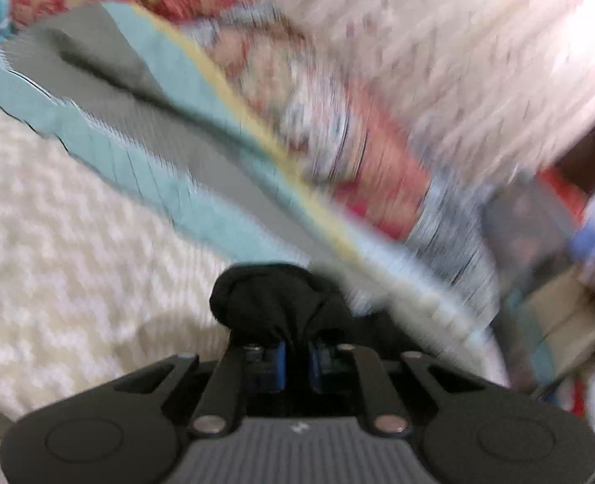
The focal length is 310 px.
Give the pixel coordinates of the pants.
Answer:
(267,302)

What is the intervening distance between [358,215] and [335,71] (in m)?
0.440

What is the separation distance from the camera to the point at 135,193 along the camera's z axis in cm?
31.4

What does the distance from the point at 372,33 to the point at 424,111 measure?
39.8 cm

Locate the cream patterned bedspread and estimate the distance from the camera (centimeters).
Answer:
(53,246), 20.5 centimeters

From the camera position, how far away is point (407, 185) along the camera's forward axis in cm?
65.7

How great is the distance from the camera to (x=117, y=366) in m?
0.194

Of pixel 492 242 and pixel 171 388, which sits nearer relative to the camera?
pixel 171 388

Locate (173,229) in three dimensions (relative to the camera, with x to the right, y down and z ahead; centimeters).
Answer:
(-13.7, -1.5, 32.4)

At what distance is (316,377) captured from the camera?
0.095m

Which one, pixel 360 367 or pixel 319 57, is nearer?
pixel 360 367

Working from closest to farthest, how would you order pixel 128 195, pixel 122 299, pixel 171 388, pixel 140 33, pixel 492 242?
pixel 171 388 < pixel 122 299 < pixel 128 195 < pixel 140 33 < pixel 492 242

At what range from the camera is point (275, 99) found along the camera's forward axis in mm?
512

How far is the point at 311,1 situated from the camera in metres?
0.852

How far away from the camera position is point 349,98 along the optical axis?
2.213ft

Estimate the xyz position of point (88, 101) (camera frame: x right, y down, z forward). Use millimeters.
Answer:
(-308, -214, 341)

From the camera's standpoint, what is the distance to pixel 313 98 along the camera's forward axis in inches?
22.15

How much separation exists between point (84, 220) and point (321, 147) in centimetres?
42.3

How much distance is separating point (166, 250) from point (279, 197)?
0.249 meters
